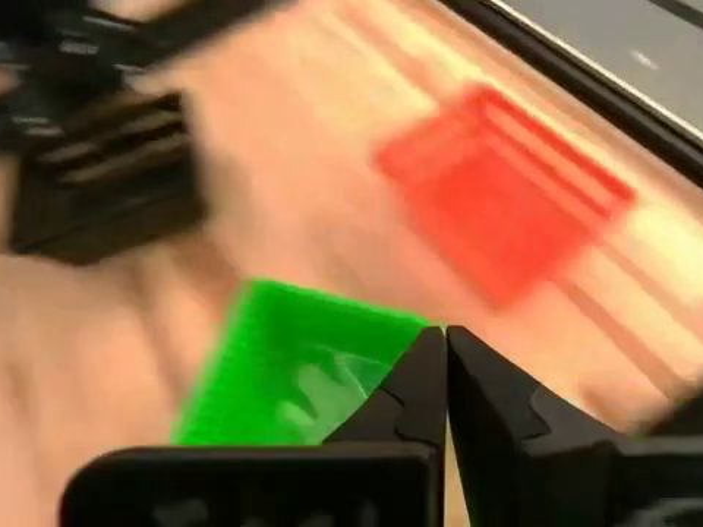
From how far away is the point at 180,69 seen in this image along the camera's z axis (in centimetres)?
53.5

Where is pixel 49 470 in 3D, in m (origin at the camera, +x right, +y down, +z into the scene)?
(-0.205, 0.142, 0.344)

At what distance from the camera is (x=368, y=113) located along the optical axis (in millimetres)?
446

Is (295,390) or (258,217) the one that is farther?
(258,217)

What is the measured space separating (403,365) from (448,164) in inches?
12.79

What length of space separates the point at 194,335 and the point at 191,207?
0.110 meters

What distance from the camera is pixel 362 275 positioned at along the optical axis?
36.5cm

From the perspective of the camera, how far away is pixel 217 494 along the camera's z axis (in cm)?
3.6

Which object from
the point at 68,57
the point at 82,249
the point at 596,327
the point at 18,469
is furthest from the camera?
the point at 68,57

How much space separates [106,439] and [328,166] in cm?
26.9

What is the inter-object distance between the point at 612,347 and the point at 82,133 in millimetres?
478

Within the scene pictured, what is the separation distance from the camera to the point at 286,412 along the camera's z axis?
0.321m

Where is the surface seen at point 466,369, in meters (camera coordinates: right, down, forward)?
(0.020, 0.018, 0.080)

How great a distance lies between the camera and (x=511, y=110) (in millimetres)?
352

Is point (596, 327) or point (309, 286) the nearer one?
point (596, 327)

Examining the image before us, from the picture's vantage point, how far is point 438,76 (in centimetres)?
45.0

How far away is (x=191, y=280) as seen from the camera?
397mm

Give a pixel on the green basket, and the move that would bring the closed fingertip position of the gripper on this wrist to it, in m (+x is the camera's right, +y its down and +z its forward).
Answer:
(296, 388), offset (-0.058, 0.066, 0.218)
